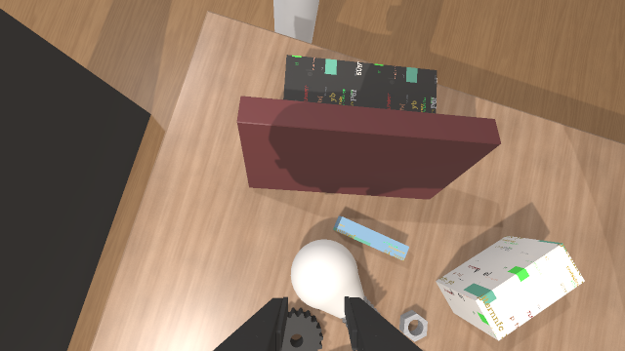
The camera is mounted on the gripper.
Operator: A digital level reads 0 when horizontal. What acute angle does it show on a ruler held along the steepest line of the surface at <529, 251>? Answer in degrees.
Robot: 90
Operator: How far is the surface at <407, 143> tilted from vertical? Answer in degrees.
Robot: 19
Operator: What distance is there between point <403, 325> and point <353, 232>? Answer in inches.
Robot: 3
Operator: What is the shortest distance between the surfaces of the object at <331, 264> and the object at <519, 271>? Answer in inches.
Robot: 2
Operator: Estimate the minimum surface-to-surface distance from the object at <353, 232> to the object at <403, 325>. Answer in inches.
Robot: 2
